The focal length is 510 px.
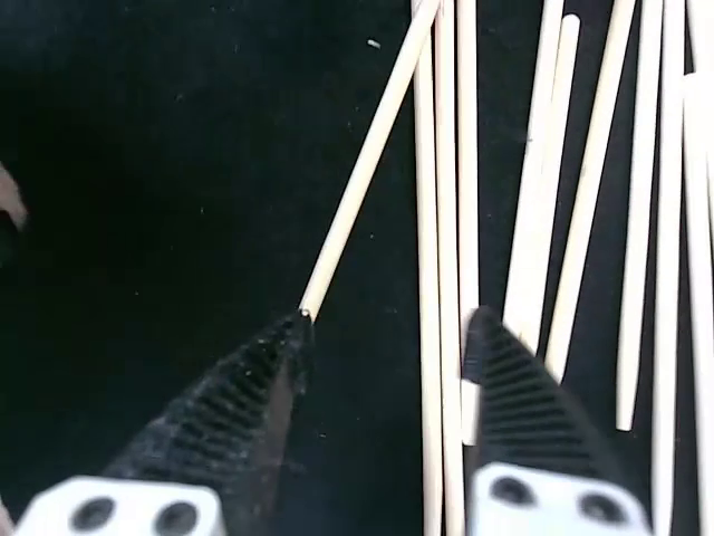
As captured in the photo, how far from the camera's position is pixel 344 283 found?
0.506 feet

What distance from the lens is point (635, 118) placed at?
0.156m

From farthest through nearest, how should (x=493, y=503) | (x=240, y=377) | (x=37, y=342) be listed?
(x=37, y=342) → (x=240, y=377) → (x=493, y=503)

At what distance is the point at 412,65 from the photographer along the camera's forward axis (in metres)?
0.153

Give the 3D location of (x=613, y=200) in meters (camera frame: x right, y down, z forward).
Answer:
(0.081, -0.019, 0.157)

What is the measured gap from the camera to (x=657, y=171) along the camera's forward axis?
0.518 feet

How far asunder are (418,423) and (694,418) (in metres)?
0.088

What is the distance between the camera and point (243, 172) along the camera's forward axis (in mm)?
152

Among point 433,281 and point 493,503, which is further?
point 433,281

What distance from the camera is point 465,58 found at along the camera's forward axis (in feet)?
0.504

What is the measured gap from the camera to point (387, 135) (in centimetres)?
15.3

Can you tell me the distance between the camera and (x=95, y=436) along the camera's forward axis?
0.152 metres

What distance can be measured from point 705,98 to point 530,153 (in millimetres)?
57

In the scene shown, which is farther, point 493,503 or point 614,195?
point 614,195

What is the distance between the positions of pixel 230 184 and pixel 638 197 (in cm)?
12.4

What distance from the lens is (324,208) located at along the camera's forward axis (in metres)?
0.153

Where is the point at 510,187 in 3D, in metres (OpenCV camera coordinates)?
(0.049, -0.023, 0.156)

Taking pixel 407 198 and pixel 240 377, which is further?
pixel 407 198

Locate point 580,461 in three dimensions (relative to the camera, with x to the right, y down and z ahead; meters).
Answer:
(0.038, 0.033, 0.084)

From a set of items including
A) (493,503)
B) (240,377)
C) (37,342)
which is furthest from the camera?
(37,342)

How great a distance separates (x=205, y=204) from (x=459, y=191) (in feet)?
0.252

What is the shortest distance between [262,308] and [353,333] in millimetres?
28

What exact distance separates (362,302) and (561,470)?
81mm
